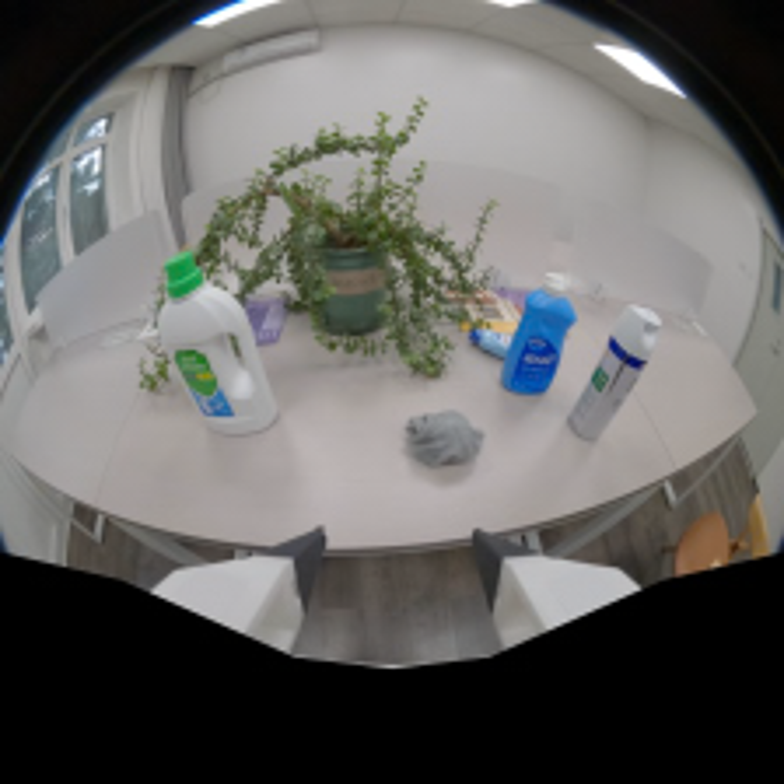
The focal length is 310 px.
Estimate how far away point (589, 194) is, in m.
1.600
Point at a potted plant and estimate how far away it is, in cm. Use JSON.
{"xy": [351, 264], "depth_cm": 44.3}
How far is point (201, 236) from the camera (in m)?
0.508
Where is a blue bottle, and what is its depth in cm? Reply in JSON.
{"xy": [540, 337], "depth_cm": 38.2}
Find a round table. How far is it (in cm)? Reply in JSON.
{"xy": [334, 481], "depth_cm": 35.4}
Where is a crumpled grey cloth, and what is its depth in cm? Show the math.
Pixel: (442, 439)
Edges: (407, 439), (481, 439)
Span in the image = 481 − 407 = 74 px
Real span ≈ 8.7 cm
Distance = focal length × real span / span in the image = 310 × 8.7 / 74 = 36.4 cm
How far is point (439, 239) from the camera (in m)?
0.474
